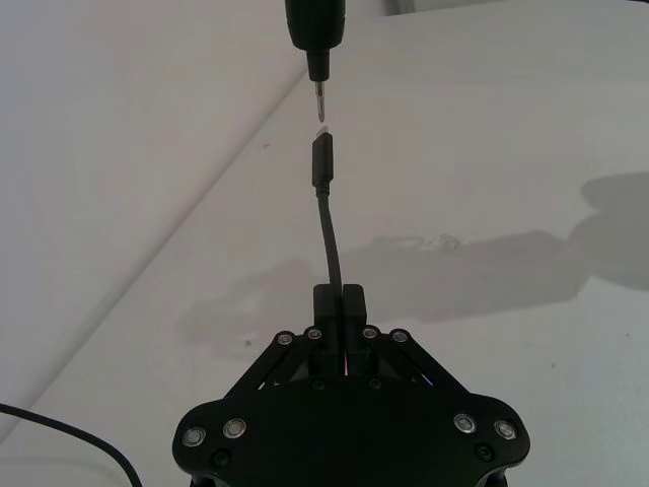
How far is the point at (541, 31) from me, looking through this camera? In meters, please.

Around 0.522 meters.

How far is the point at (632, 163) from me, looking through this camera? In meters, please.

Around 0.329 meters.

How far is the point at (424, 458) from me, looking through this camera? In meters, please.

Around 0.096 meters.

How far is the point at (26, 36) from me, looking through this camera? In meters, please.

Around 0.310 meters.

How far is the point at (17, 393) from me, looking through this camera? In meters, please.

Around 0.369 meters.

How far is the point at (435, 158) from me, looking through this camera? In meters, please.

Around 0.405 meters.

